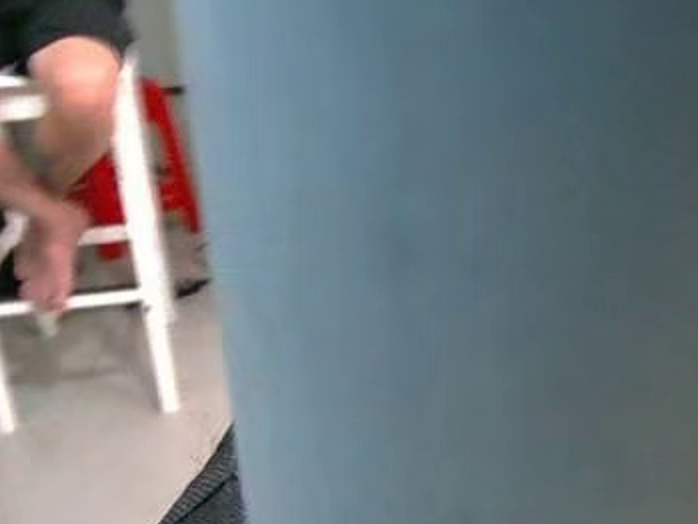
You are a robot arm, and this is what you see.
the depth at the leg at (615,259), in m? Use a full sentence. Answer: The leg at (615,259) is at a depth of 0.042 m.
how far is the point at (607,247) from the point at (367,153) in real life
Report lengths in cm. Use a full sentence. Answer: A straight line from the point at (367,153) to the point at (607,247) would be 1.4 cm long.
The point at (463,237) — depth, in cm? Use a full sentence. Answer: Looking through the camera, the point at (463,237) is about 4.4 cm away.
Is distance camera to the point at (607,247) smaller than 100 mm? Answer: Yep.
